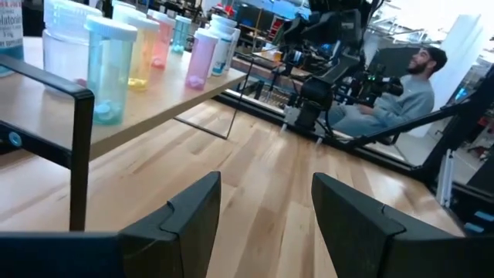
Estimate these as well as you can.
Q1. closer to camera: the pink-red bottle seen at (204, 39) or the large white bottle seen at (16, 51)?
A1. large white bottle

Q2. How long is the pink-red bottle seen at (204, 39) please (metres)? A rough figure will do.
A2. 0.06

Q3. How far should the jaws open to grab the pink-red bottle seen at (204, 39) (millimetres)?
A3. 22

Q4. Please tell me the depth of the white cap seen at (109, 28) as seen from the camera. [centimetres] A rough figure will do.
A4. 13

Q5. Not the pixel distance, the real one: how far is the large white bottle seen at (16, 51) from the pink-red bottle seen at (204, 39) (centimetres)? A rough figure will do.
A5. 16

